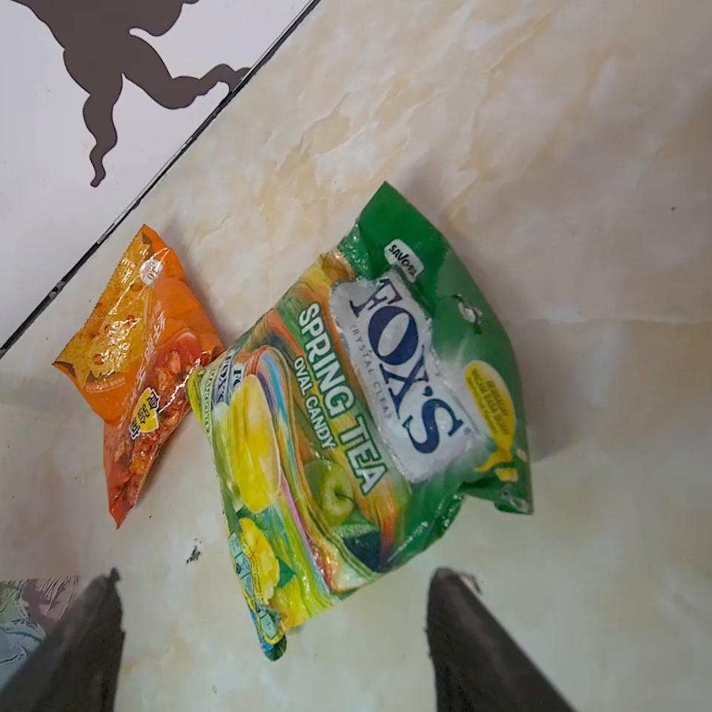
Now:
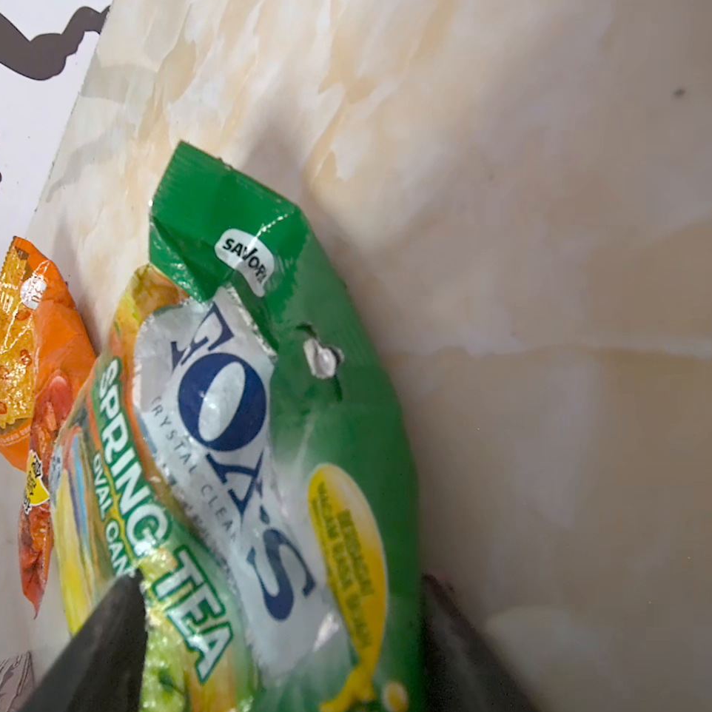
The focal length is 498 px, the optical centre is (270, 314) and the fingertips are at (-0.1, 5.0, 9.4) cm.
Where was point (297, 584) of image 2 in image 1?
[445, 429]
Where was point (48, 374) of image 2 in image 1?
[175, 331]
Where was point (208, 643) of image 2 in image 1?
[368, 474]
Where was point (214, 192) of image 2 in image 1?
[395, 216]
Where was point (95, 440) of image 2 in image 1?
[296, 350]
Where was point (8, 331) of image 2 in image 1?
[121, 298]
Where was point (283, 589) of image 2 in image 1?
[431, 436]
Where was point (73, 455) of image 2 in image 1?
[265, 363]
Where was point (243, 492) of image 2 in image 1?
[398, 390]
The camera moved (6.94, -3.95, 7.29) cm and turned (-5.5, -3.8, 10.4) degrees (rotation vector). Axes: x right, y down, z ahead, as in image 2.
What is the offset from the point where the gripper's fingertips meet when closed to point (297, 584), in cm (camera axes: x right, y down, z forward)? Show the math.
Same point in image 1: (445, 429)
Lens distortion: small
Without the rotation = (445, 429) rotated by (5.5, 3.8, -10.4) degrees = (494, 346)
Shift in y = 346 - 584 = -238 px
Pixels from centre = 346 - 314 = 32 px
Depth = (focal length × move down - pixels from centre × move ahead) / shift = (498 × (-3.95) - 32 × 7.29) / (-238) = (-1967.1 - 233.28) / (-238) = -2200.38 / (-238) = 9.2 cm
Right of the camera ≈ 0.5 cm
Down from the camera ≈ 4.7 cm
Offset = (right, down, depth) - fingertips = (0.5, 4.7, 9.2) - (-0.1, 5.0, 9.4) = (0.6, -0.3, -0.2) cm
Between the fingers? yes
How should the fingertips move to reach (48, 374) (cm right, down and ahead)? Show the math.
Same point in image 1: (175, 331)
Lens distortion: small
Without the rotation = (175, 331) rotated by (5.5, 3.8, -10.4) degrees = (209, 297)
Shift in x = 209 - 48 = 161 px
Pixels from centre = 209 - 270 = -61 px
Depth = (focal length × move right - pixels from centre × move ahead) / shift = (498 × 6.94 - (-61) × 7.29) / 161 = (3456.12 - (-444.69)) / 161 = 3900.81 / 161 = 24.2 cm
Right of the camera ≈ -10.8 cm
Down from the camera ≈ 2.7 cm
Offset = (right, down, depth) - fingertips = (-10.8, 2.7, 24.2) - (-0.1, 5.0, 9.4) = (-10.7, -2.3, 14.8) cm
Between the fingers? no
